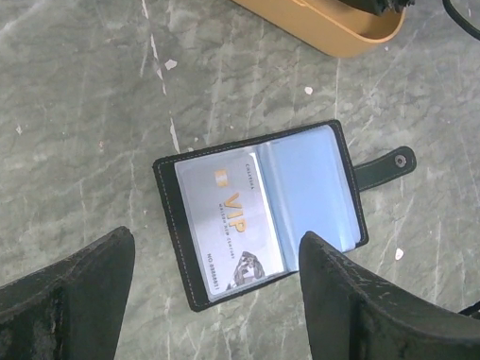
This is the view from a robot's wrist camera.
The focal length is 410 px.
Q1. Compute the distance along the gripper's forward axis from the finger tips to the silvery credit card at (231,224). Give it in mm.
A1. 77 mm.

